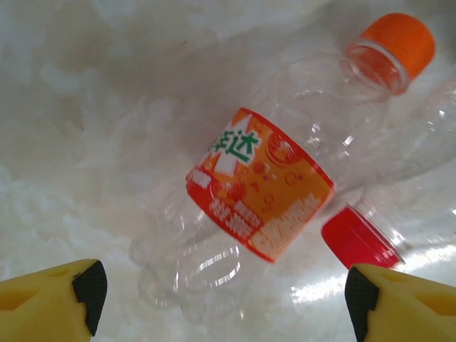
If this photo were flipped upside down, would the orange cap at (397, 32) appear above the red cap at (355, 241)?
no
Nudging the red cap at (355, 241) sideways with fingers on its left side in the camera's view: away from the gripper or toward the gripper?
away from the gripper
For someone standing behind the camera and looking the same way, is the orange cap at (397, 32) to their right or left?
right
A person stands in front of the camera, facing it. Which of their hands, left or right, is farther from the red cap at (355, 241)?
right
